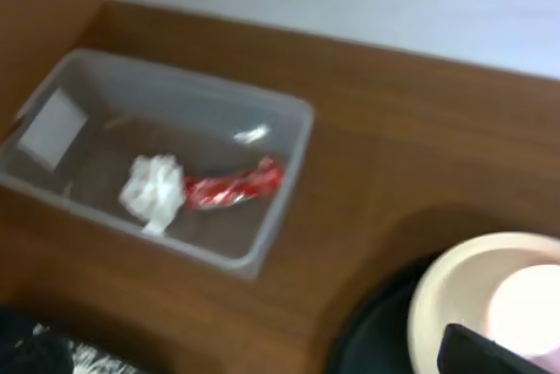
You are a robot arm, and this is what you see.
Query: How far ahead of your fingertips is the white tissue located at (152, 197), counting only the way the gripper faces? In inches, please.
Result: approx. 12.9 inches
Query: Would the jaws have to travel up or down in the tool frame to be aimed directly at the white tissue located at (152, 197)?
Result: down
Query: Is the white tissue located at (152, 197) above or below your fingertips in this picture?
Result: above
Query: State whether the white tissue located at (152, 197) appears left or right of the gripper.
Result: left
